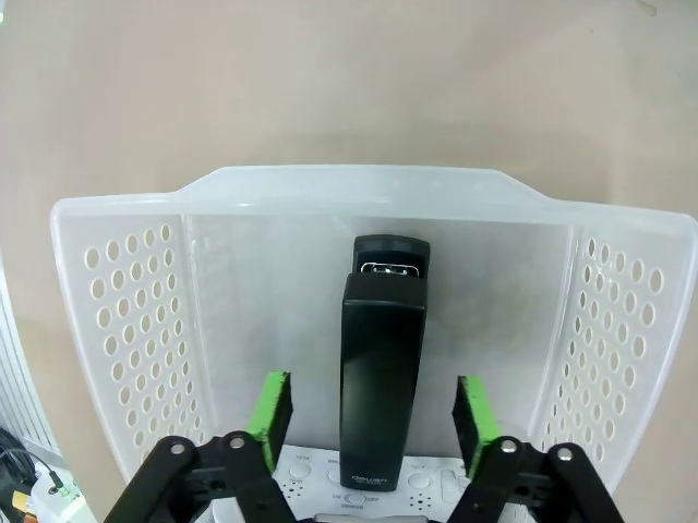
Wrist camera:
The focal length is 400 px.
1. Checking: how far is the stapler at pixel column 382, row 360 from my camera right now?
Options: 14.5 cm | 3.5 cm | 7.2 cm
14.5 cm
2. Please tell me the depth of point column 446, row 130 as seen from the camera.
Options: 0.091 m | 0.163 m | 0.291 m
0.163 m
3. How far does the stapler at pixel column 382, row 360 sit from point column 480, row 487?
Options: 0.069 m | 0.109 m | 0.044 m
0.069 m
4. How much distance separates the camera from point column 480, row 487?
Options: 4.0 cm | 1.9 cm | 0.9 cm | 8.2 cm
8.2 cm
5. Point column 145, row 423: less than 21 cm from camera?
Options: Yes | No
Yes
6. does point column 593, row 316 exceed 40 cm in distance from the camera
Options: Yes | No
No
